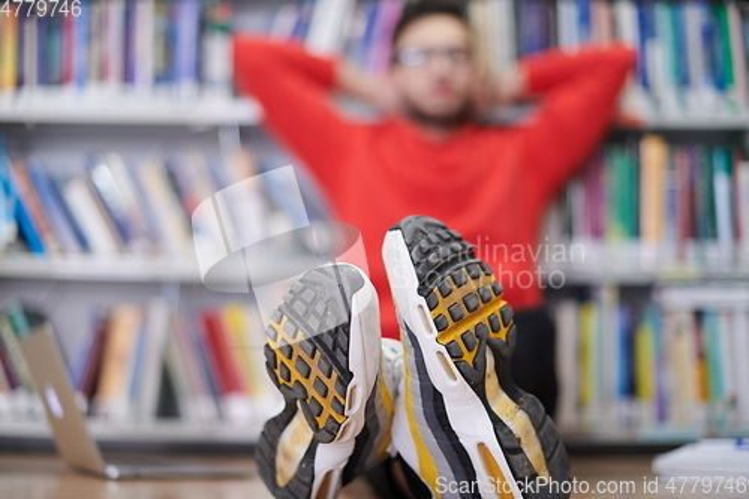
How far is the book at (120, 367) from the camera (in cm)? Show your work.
Opposite edges: (126, 304), (108, 415)
Physical size ≈ 19.5 cm
Apparent size = √((126 − 108)² + (415 − 304)²) = 112 px
Focal length ≈ 1860 px
Depth = focal length × physical size / apparent size = 1860 × 19.5 / 112 = 323.8 cm
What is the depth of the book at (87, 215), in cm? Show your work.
Opposite edges: (69, 179), (108, 254)
Physical size ≈ 14.5 cm
Apparent size = √((108 − 69)² + (254 − 179)²) = 85 px
Depth = focal length × physical size / apparent size = 1860 × 14.5 / 85 = 317.3 cm
